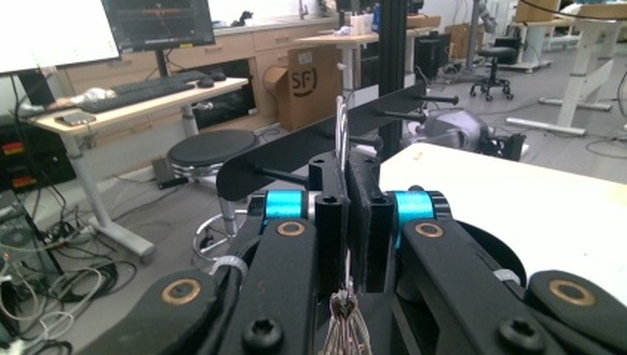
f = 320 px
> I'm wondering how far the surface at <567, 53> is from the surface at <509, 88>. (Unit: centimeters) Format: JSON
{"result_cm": 249.3}
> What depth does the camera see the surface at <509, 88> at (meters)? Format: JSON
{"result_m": 3.088}
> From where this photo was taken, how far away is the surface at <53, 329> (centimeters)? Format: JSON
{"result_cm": 108.3}
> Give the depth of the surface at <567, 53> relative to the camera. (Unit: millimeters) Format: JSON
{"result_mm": 4590}
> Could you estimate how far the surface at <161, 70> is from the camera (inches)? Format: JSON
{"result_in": 63.0}
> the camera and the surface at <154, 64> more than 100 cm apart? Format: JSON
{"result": true}
